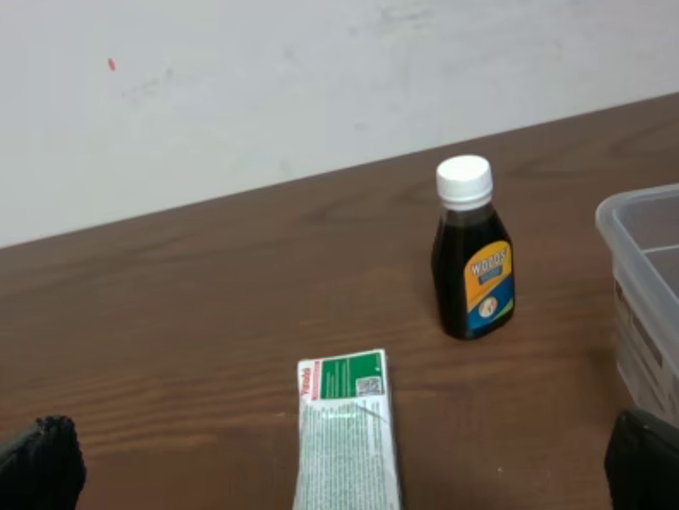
estimated width of the small dark bottle:
44 mm
the small dark bottle distance from lens:
315 mm
